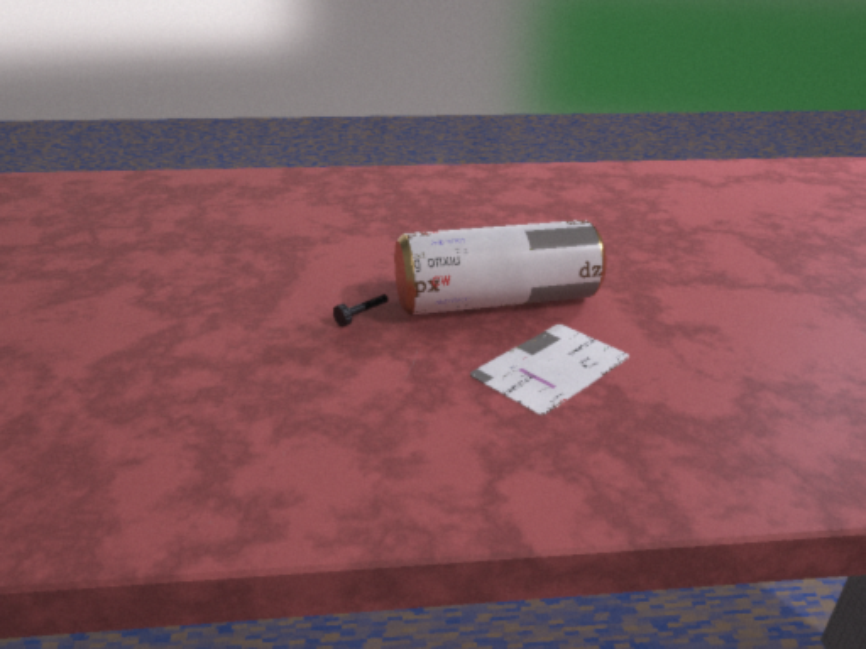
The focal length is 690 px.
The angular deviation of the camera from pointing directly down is 60°.
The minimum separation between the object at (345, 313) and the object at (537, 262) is 0.008 m.
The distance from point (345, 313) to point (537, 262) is 0.126 m.
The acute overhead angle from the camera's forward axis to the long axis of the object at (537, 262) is 77°.
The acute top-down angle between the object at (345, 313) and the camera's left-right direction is 43°.
